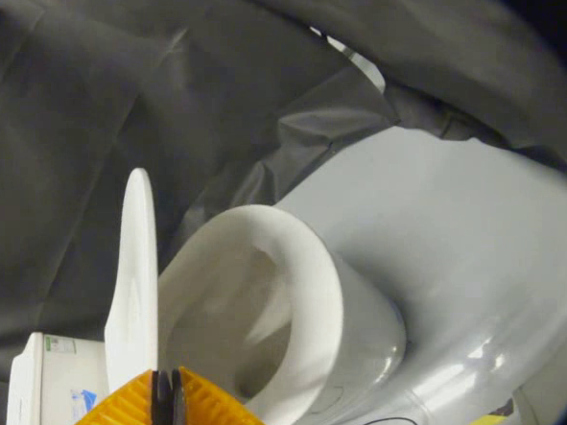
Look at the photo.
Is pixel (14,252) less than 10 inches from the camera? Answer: no
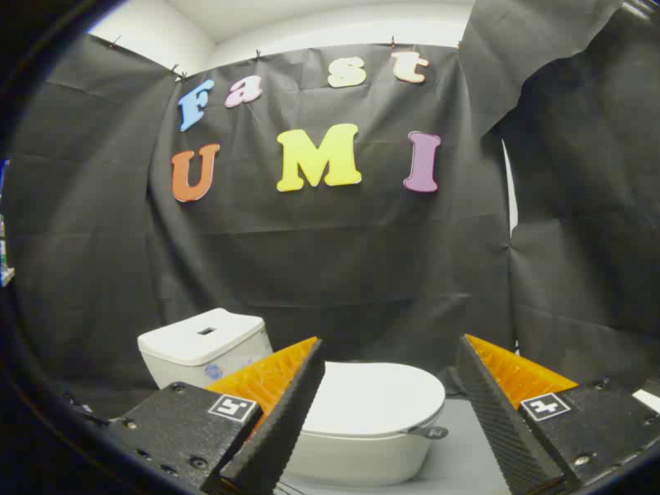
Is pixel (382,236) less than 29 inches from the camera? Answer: no
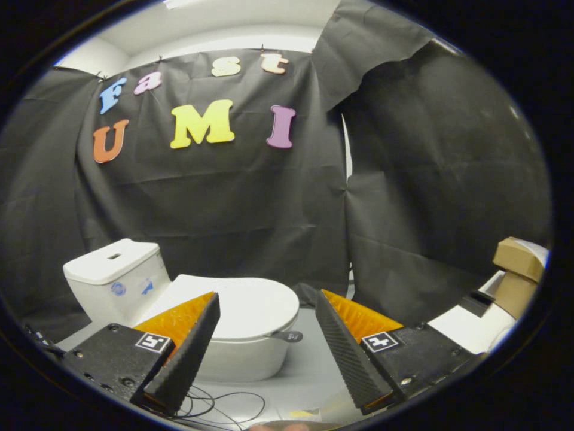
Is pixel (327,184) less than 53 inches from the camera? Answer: yes
